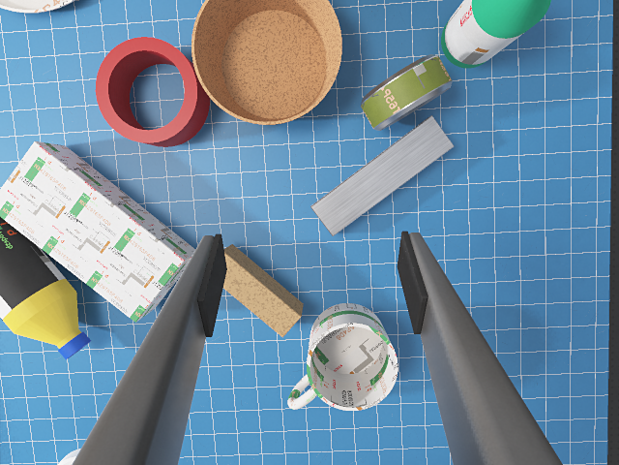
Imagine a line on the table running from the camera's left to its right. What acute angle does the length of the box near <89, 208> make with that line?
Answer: 39°
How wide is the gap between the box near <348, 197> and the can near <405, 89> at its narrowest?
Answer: 0.5in
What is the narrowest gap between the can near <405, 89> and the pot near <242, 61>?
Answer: 1.3in
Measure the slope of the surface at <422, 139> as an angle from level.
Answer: 0°
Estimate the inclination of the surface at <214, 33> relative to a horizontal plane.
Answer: 78°
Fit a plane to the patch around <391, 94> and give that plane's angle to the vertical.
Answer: 61°
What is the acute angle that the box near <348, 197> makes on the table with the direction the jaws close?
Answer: 36°
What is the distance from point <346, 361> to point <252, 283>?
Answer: 5.9in
